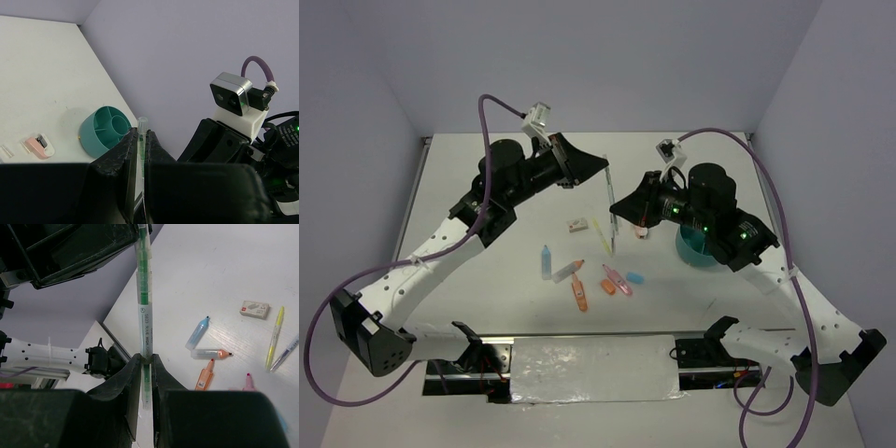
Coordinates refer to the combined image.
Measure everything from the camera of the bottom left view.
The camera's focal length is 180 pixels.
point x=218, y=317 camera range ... 478 mm
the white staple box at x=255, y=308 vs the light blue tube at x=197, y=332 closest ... the white staple box
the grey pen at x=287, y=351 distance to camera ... 362 mm
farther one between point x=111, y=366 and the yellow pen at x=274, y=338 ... point x=111, y=366
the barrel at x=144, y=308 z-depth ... 123 mm
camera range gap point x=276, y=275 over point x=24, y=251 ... 294 mm
